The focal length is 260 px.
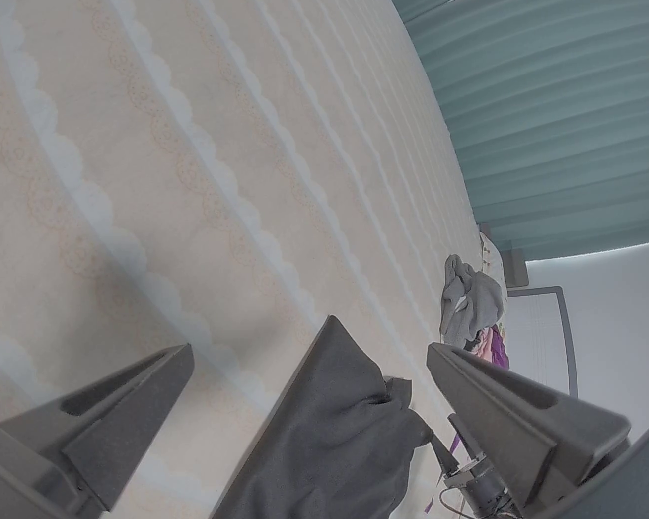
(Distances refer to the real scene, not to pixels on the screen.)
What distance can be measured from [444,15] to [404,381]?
63.08 inches

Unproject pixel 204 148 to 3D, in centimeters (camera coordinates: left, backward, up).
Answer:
(7.8, -14.6, 7.1)

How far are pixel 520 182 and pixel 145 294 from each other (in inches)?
71.46

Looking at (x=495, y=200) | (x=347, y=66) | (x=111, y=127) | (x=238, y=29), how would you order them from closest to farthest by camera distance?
(x=111, y=127) < (x=238, y=29) < (x=347, y=66) < (x=495, y=200)

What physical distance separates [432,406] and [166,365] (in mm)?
527

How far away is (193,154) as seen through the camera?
14.1cm

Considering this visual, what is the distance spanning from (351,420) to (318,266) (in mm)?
138

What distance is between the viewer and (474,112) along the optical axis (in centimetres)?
118.1

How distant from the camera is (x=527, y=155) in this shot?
1.184 m

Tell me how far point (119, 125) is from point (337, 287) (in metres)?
0.212

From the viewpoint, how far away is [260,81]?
0.605ft

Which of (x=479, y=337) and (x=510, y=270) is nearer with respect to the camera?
(x=479, y=337)

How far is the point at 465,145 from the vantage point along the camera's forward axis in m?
1.333

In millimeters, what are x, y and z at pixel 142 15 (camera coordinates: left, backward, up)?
(122, -101, 160)

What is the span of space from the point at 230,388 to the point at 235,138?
0.554 feet

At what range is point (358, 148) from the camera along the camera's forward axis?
303mm

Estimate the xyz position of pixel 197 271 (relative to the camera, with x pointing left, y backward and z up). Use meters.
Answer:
(0.073, -0.141, -0.008)

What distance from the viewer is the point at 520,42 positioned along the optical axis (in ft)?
2.707

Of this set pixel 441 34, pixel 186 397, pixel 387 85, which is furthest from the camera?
pixel 441 34

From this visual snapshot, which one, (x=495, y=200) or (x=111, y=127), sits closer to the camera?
(x=111, y=127)

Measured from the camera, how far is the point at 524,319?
1.231 metres

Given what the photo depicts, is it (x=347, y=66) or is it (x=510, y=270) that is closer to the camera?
(x=347, y=66)

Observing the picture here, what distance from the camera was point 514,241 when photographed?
1.586 m
